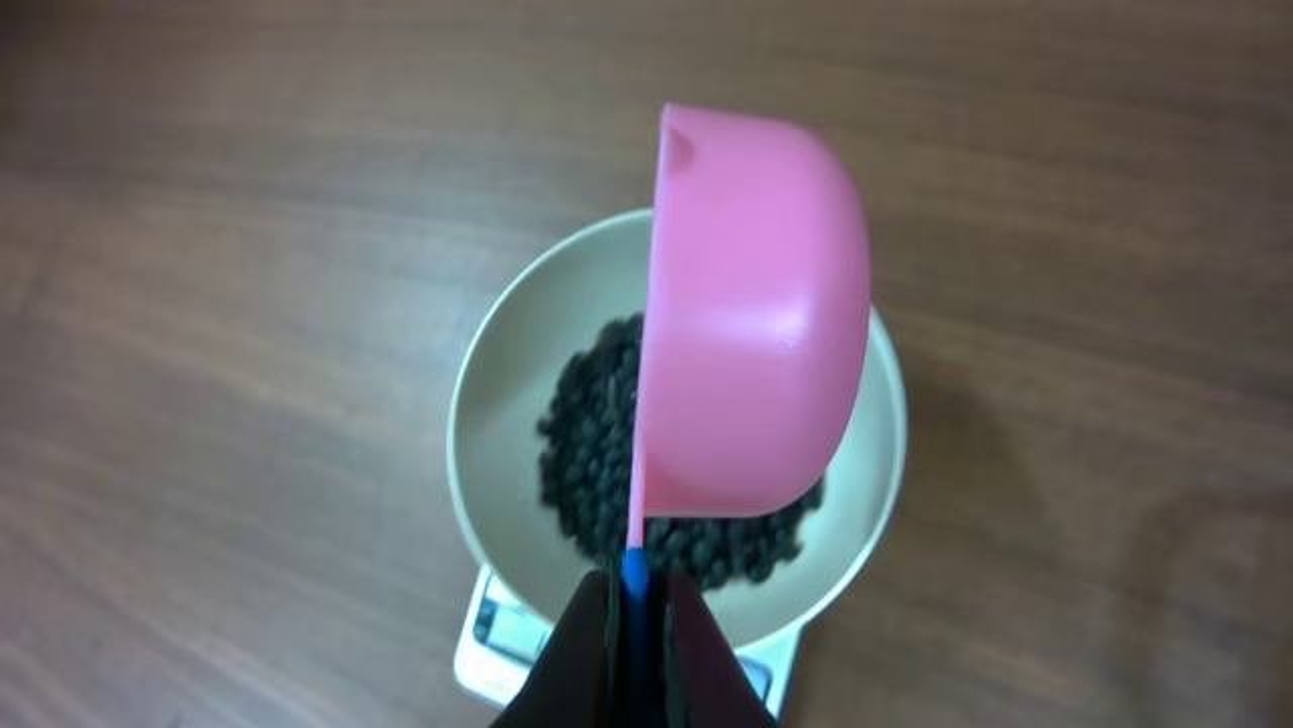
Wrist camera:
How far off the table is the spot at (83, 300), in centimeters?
Approximately 0.0 cm.

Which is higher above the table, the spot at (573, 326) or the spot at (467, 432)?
The spot at (467, 432).

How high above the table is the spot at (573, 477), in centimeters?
Approximately 5.3 cm.

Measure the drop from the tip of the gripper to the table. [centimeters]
Approximately 23.4 cm.

